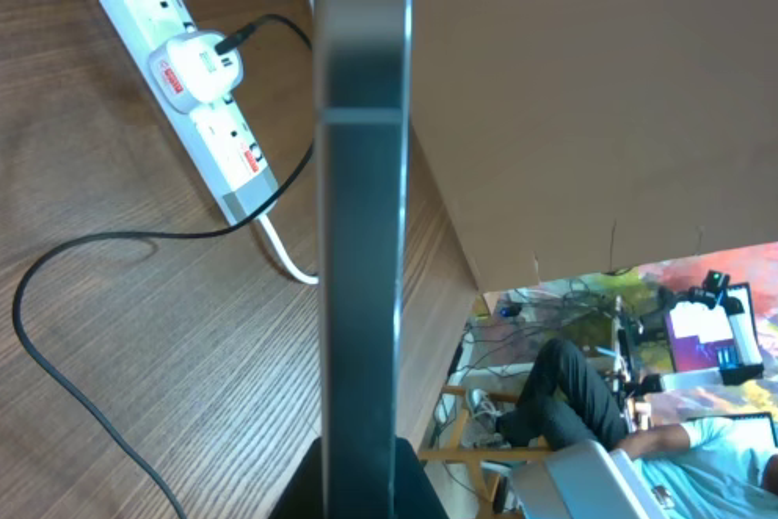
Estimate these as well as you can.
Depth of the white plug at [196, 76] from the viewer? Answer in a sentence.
Its depth is about 37.0 cm.
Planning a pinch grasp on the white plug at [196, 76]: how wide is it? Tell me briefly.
Just about 6.2 cm.
